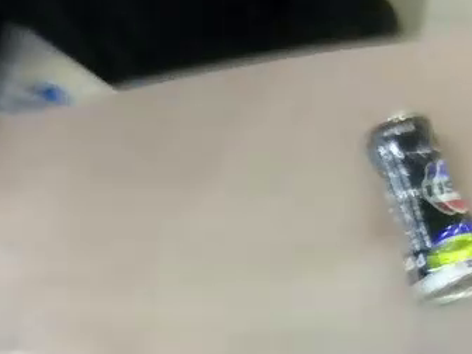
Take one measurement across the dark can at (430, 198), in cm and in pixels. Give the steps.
True size ≈ 13.8 cm
Edges: (403, 114), (462, 298)
Size in pixels = √((462 − 403)² + (298 − 114)²) = 193 px
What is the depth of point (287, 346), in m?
0.401
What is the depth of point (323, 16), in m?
0.450
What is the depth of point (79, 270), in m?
0.547
